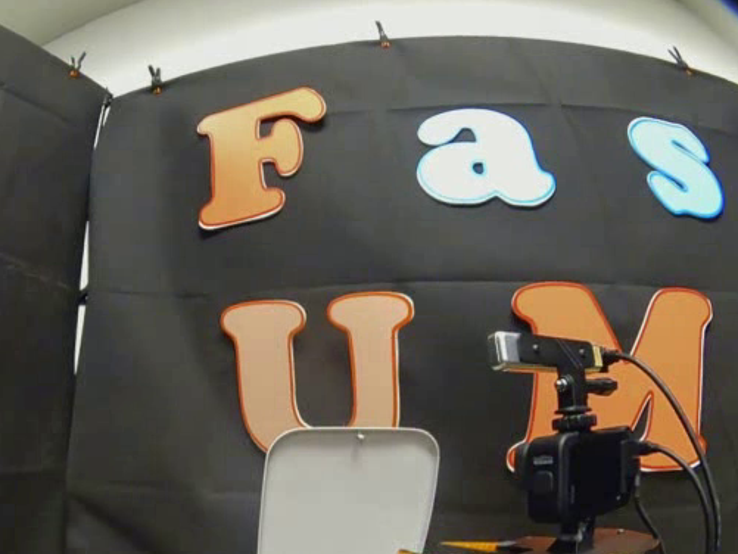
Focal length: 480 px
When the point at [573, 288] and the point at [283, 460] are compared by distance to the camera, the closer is the point at [283, 460].
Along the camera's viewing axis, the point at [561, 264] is 0.804 meters out.
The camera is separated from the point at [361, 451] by 0.509 meters.
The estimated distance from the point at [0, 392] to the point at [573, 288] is 0.999 meters.
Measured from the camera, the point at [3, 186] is 0.688 meters away.
